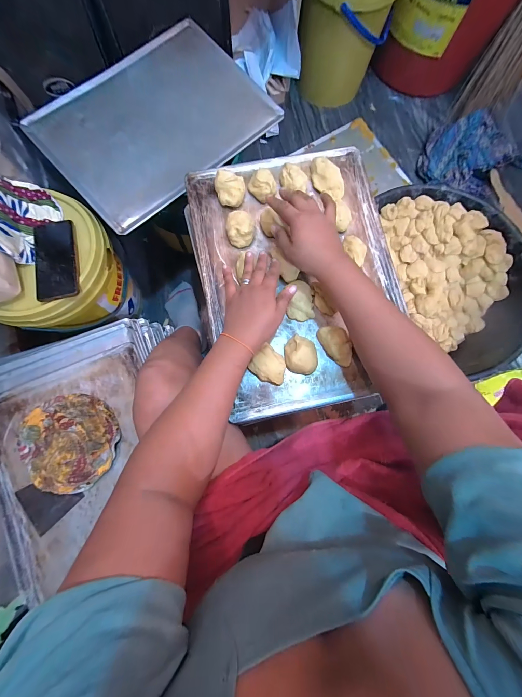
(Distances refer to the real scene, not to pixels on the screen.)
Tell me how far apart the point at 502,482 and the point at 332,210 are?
0.377 metres

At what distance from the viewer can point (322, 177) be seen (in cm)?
48.9

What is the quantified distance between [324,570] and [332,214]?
0.433 metres

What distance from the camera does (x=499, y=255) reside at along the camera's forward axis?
77.9 centimetres

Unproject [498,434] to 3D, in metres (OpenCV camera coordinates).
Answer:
(0.219, 0.079, 0.251)

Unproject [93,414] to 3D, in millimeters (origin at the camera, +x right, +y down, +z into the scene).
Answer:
(-345, 136, 562)

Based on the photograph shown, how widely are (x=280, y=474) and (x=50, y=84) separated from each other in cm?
103.8

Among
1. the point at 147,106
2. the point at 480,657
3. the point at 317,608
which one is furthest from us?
the point at 147,106

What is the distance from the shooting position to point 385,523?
14.48 inches

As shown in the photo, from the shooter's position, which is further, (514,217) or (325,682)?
(514,217)

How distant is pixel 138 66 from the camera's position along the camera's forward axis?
23.94 inches

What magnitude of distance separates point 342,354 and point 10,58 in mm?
969

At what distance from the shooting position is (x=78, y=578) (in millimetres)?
221

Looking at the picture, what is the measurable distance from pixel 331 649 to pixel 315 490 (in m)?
0.194

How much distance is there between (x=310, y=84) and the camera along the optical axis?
0.961m

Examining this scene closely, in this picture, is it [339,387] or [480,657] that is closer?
[480,657]

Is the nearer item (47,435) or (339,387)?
(339,387)

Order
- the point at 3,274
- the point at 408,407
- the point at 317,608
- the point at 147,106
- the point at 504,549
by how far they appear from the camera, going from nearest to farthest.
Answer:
the point at 504,549, the point at 317,608, the point at 408,407, the point at 3,274, the point at 147,106

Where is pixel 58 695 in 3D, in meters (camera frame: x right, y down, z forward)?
(-0.109, 0.186, 0.147)

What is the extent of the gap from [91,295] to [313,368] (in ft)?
1.526

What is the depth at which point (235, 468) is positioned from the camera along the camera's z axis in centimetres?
38.6

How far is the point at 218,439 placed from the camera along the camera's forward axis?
0.340 meters

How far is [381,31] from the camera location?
0.847m
